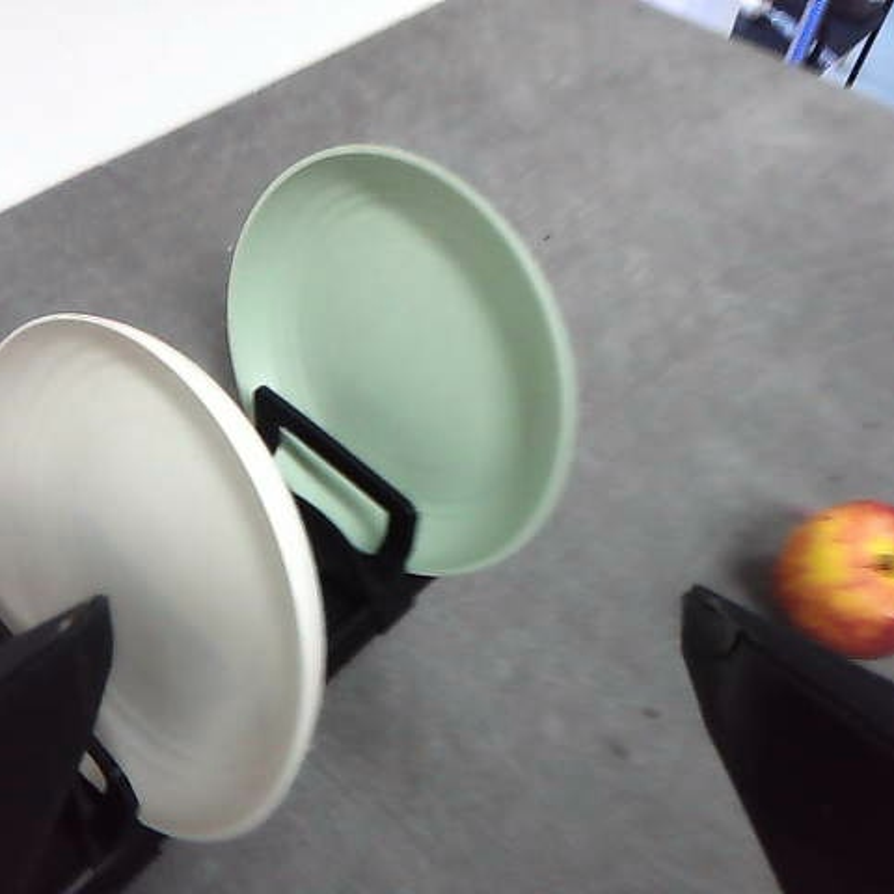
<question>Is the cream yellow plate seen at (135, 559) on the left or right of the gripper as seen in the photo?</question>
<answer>Left, that's it.</answer>
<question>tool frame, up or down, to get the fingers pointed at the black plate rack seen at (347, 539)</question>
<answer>Move down.</answer>
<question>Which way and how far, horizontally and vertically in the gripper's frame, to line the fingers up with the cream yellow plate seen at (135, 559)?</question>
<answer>Shift 106 mm left and 90 mm down.</answer>
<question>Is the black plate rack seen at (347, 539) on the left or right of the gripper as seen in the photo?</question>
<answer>Left, that's it.</answer>
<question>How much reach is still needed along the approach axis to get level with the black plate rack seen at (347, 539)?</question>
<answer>Around 267 mm to go.</answer>
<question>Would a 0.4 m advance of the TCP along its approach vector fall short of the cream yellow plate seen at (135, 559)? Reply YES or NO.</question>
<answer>NO.</answer>
